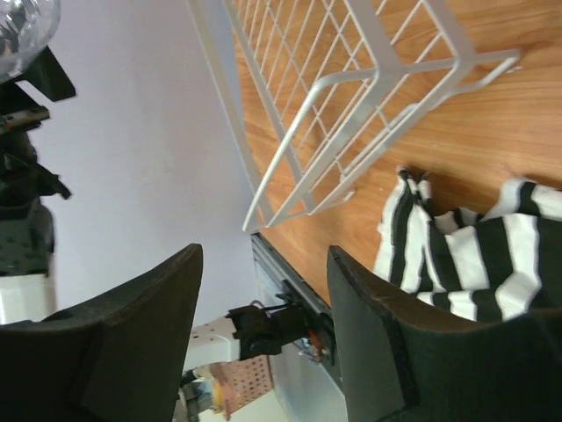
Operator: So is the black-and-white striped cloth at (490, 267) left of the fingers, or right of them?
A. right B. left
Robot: A
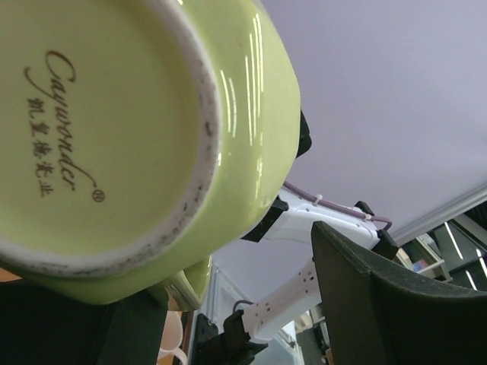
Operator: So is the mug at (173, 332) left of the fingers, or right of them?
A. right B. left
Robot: B
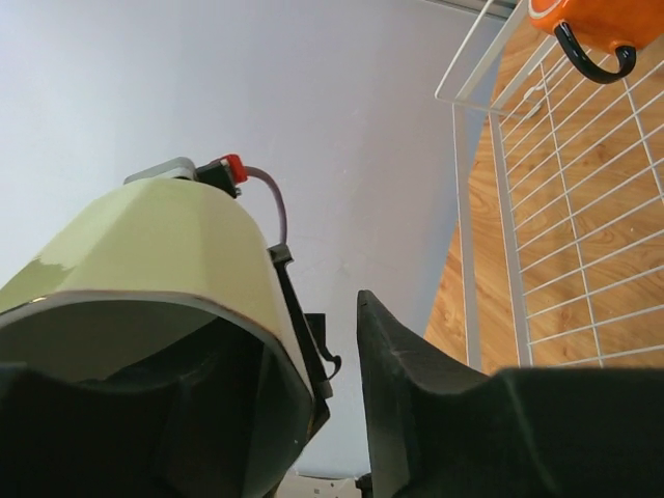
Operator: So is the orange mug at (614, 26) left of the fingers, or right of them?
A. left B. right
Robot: B
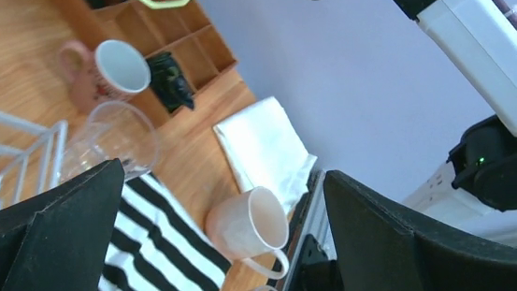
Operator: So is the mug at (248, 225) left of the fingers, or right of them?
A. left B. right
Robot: B
